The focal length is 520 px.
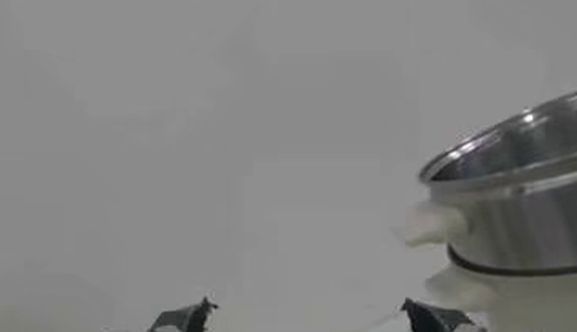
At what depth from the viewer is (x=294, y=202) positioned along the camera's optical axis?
0.68m

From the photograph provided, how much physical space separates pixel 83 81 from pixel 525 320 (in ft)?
1.77

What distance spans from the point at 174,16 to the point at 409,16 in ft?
1.03

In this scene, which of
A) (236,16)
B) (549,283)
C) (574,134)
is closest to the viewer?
(549,283)

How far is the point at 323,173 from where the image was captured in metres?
0.69

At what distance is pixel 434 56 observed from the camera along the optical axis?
72.4 cm

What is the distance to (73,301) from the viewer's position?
668 millimetres

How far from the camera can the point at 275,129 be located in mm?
671

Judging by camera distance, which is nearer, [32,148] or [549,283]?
[549,283]

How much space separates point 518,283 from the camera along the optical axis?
1.191ft

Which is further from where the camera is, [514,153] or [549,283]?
[514,153]

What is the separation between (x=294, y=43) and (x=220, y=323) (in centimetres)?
38.1

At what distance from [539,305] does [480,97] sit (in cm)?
43.0

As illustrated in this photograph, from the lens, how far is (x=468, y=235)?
39.2 centimetres

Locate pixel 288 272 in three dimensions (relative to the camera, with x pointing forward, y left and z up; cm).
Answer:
(70.3, 0.0, -14.4)

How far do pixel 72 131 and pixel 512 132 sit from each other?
1.660ft

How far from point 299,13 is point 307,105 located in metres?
0.12

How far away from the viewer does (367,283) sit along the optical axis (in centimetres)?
72.7

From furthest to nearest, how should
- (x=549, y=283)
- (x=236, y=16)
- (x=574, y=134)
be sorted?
(x=236, y=16)
(x=574, y=134)
(x=549, y=283)

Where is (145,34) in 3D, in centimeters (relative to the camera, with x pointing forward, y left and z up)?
(63.5, 17.3, 15.8)

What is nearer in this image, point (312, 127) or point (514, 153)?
point (514, 153)

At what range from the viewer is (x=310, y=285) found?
2.343ft

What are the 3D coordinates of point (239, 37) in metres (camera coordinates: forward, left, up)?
(0.657, 0.062, 0.159)
